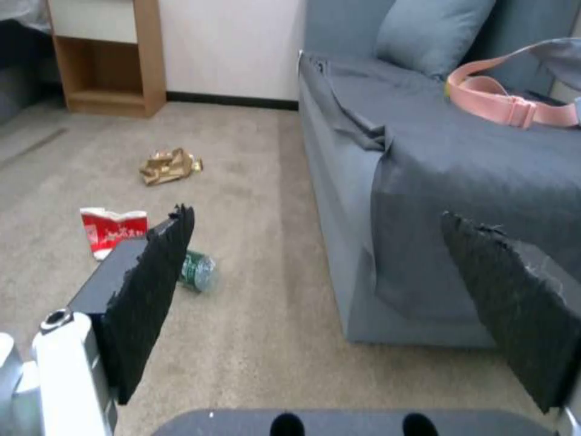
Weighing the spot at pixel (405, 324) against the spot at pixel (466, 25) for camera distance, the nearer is the spot at pixel (405, 324).
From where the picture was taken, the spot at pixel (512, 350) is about 9 centimeters away.
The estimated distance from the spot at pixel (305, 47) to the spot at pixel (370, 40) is 34 centimeters.
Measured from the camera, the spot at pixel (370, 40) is 154 centimeters away.
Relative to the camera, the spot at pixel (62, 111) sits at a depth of 150 centimeters.
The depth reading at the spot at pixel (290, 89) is 183 centimeters.
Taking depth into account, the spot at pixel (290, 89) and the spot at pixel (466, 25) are 105 centimeters apart.
